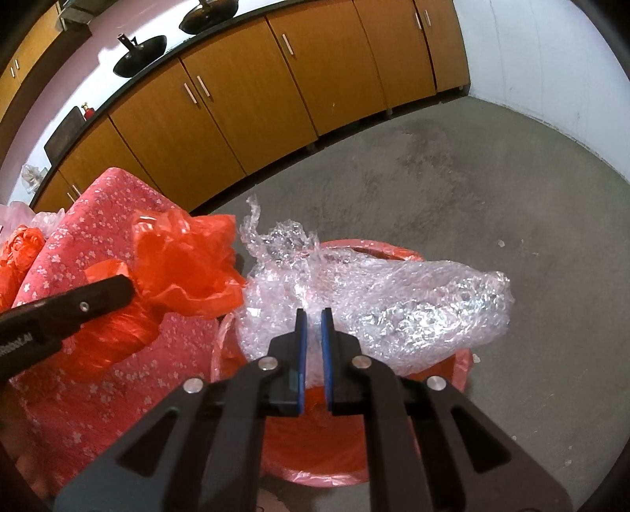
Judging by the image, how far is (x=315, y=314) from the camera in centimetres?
12.6

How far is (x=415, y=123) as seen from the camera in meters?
1.01

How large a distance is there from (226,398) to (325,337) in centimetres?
4.9

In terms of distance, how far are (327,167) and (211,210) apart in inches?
24.04

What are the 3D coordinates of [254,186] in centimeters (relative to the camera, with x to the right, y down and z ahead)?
(-28.6, -33.9, 110.7)

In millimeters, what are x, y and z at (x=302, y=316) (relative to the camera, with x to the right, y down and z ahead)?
(-5, 28, 112)

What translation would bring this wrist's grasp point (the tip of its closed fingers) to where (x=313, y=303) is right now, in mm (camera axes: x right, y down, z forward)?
(-1, -11, 3)

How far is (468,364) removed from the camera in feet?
0.53

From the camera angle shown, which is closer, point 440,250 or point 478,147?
point 440,250

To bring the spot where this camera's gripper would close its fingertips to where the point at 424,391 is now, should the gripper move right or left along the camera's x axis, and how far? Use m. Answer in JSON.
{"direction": "right", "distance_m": 0.034}

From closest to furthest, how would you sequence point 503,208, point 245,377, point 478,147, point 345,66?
point 245,377 → point 503,208 → point 478,147 → point 345,66

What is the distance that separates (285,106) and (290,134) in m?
0.14

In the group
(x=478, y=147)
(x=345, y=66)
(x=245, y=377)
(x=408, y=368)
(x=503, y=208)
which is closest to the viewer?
(x=245, y=377)

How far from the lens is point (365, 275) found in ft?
0.48

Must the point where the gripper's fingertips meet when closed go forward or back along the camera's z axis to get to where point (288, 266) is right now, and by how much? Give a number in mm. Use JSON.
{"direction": "forward", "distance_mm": 24}

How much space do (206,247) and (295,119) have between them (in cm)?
104.5

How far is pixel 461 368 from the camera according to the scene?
160 millimetres

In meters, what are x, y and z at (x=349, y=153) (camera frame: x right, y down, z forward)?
(0.158, -0.461, 0.999)

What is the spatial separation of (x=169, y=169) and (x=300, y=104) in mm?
647

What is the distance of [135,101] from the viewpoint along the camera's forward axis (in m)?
0.62

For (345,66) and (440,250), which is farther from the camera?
(345,66)

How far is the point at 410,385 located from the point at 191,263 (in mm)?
110

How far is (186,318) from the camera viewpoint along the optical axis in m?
0.36

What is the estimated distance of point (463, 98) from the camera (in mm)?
1095

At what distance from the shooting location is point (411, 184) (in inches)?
29.05

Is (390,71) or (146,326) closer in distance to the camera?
(146,326)

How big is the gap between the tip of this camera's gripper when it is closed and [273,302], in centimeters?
2.7
